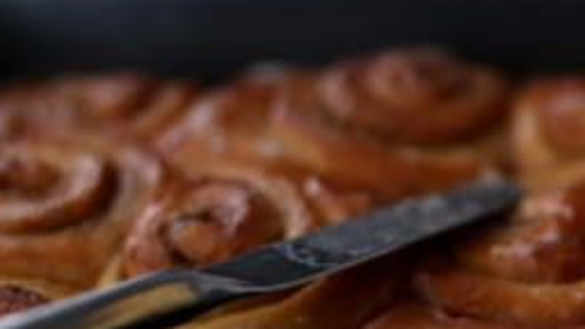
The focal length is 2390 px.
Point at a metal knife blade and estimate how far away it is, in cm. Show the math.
Pixel: (362, 238)
Edges: (202, 273), (517, 188)
Span in the image = √((517 − 202)² + (273 − 188)²) = 326 px
Actual span ≈ 6.0 cm
Distance from the camera = focal length × actual span ÷ span in the image = 2390 × 6.0 ÷ 326 = 44.0 cm
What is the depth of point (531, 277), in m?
0.44
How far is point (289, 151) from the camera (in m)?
0.49
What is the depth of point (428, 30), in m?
0.57
